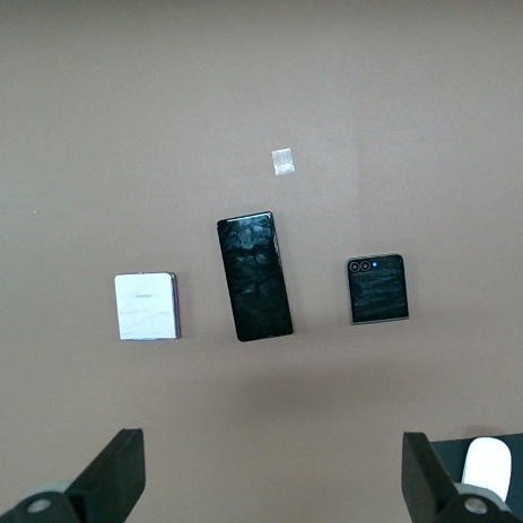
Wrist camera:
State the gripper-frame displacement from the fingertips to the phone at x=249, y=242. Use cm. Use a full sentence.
The gripper-frame move from the fingertips to the phone at x=249, y=242 is 5.6 centimeters left, 7.0 centimeters up and 38.7 centimeters forward.

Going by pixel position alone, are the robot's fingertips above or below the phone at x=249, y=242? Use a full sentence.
The robot's fingertips appear below the phone at x=249, y=242 in the photo.

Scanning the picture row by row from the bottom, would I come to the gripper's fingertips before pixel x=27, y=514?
No.

